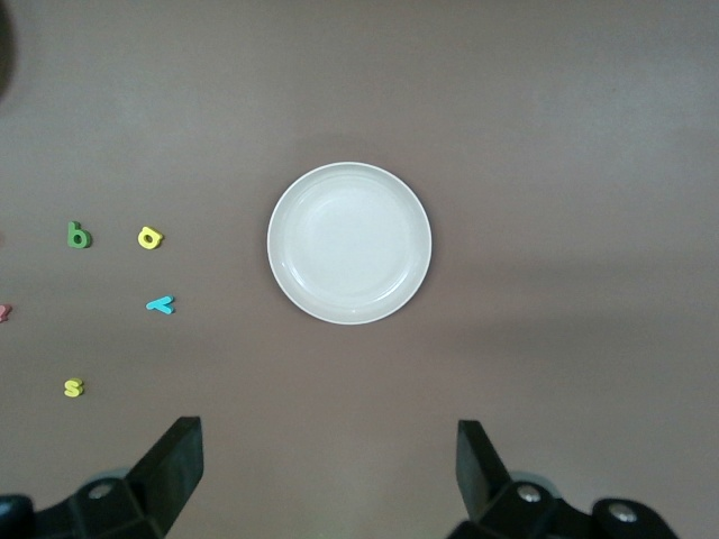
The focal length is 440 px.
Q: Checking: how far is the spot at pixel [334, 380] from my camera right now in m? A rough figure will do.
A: ~0.59 m
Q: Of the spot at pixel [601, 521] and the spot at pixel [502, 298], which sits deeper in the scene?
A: the spot at pixel [502, 298]
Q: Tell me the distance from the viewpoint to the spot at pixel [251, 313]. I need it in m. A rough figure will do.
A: ~0.57 m
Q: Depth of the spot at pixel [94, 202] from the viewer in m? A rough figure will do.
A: ~0.54 m
